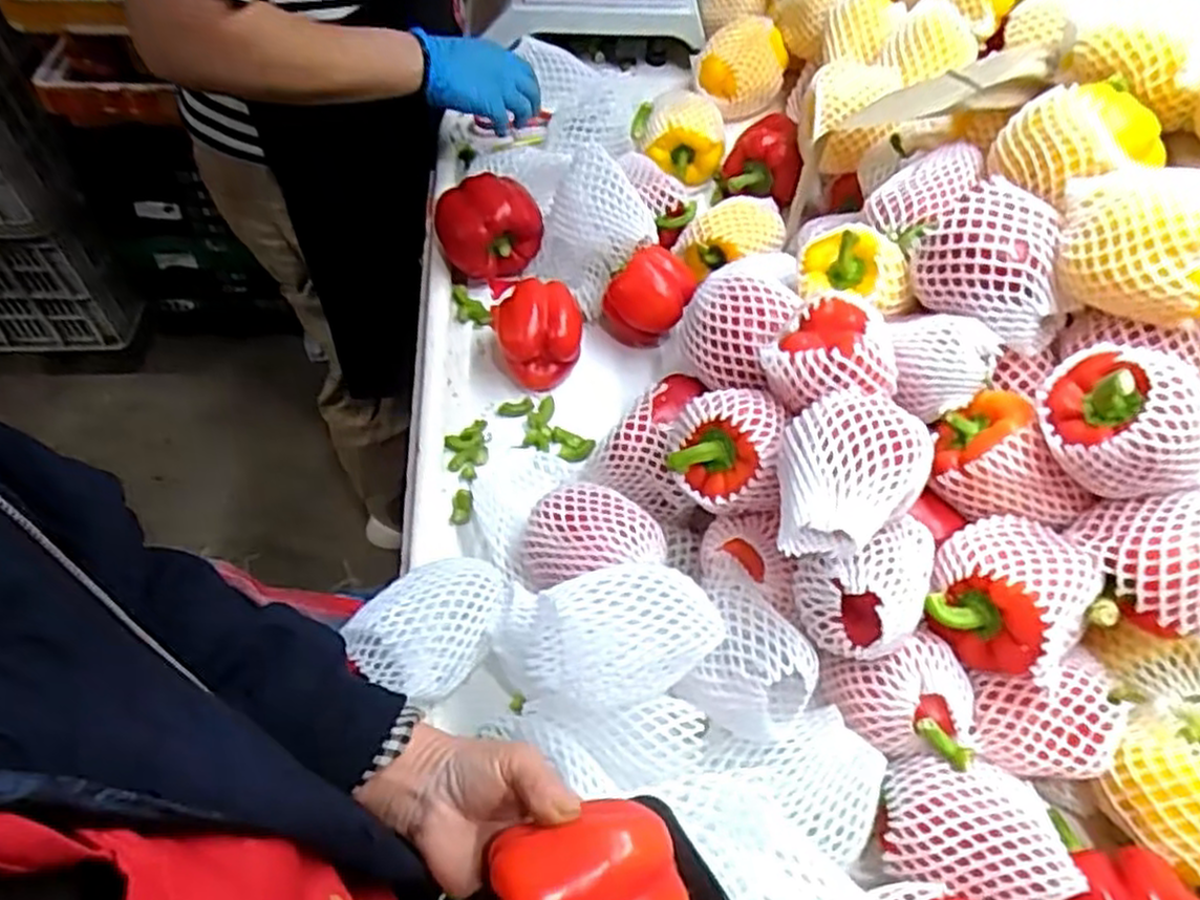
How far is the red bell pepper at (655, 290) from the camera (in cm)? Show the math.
Endpoints: (677, 256), (616, 339)
Actual span ≈ 9.9 cm
Apparent span = √((677 - 616)² + (339 - 256)²) = 103 px
Focal length ≈ 790 px
Depth = focal length · actual span / apparent span = 790 · 9.9 / 103 = 75.9 cm
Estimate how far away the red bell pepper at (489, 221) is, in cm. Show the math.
Endpoints: (433, 225), (544, 225)
Actual span ≈ 11.3 cm
Apparent span = 544 - 433 = 111 px
Depth = focal length · actual span / apparent span = 790 · 11.3 / 111 = 80.4 cm
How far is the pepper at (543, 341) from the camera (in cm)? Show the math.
Endpoints: (538, 278), (538, 392)
Actual span ≈ 10.9 cm
Apparent span = 392 - 278 = 114 px
Depth = focal length · actual span / apparent span = 790 · 10.9 / 114 = 75.5 cm
